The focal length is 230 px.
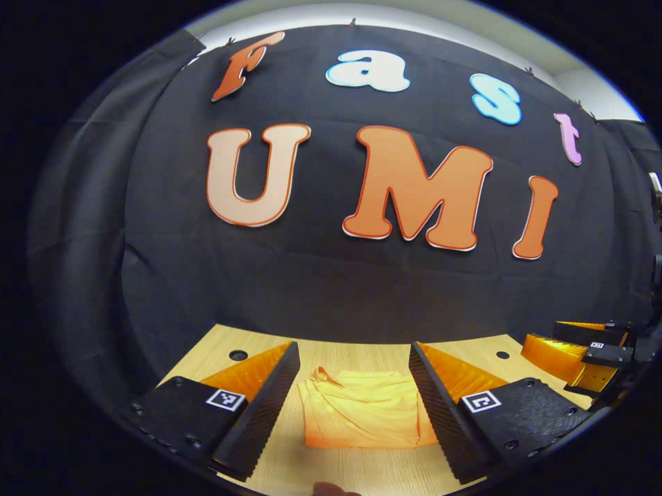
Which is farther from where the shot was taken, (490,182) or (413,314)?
(413,314)

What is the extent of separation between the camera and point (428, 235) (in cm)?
51.9

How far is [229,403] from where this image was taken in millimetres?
69

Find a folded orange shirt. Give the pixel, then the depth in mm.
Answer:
(360, 410), 354 mm

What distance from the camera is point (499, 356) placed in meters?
0.492

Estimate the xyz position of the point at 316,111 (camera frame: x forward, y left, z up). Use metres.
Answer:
(0.476, 0.050, 0.405)

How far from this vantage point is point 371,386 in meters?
0.438

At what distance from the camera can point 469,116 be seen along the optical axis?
414 millimetres

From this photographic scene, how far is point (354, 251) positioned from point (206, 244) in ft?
1.449

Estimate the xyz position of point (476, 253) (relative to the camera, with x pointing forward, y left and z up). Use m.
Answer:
(0.520, -0.406, -0.014)

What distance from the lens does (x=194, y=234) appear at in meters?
0.583

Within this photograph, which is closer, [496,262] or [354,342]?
[496,262]

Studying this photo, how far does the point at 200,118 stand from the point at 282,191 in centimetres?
44.0

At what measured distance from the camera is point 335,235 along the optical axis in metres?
0.559

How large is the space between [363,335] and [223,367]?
43.3 cm

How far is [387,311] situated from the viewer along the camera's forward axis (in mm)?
605

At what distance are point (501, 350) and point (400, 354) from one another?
0.391 metres
